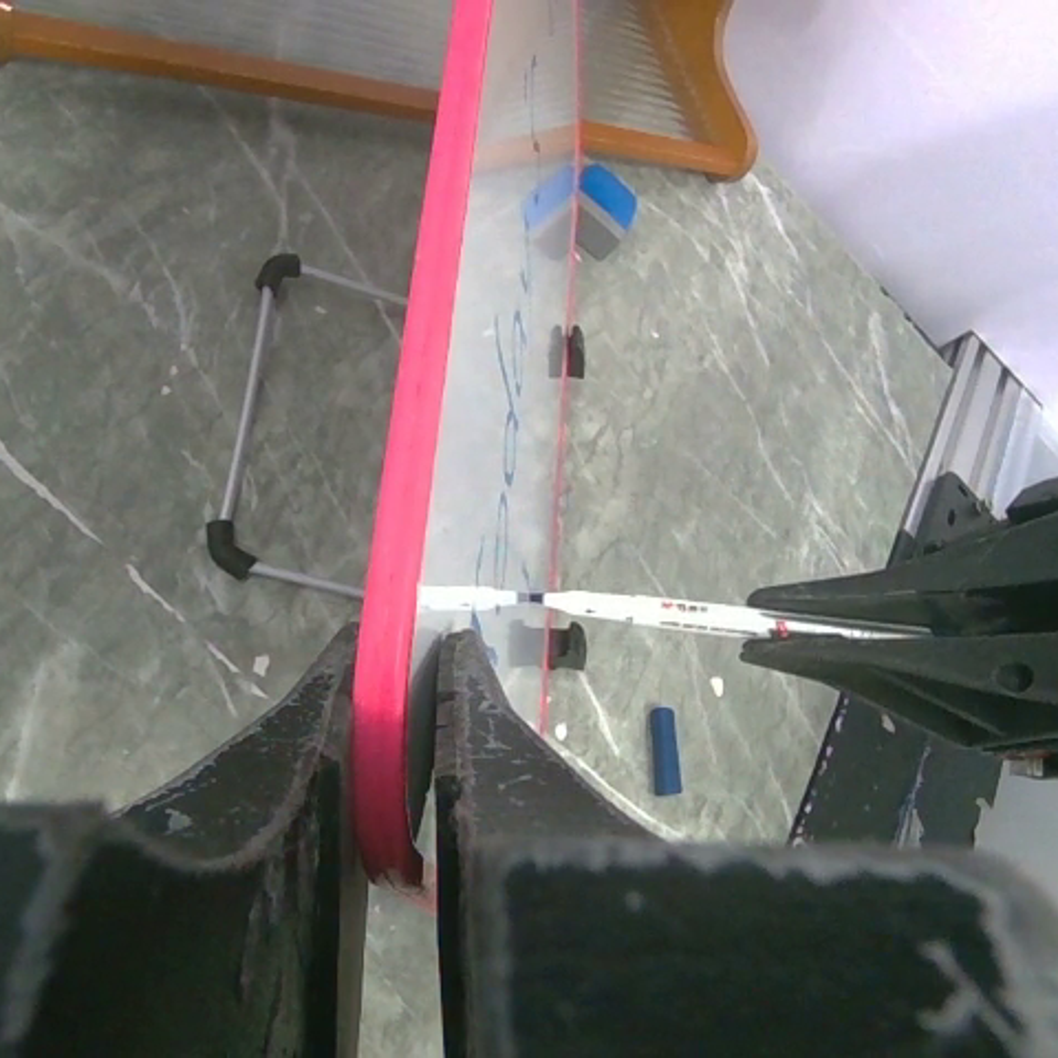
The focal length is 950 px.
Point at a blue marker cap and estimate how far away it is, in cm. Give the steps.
Location: (664, 750)
Edge pixels: (660, 706), (668, 793)
Apparent span = √((668 - 660)² + (793 - 706)²) = 87 px
Physical span ≈ 4.1 cm
Depth = focal length × physical span / apparent span = 950 × 4.1 / 87 = 44.8 cm
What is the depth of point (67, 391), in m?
0.368
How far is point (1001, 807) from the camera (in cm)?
56.9
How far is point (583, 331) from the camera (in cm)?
54.0
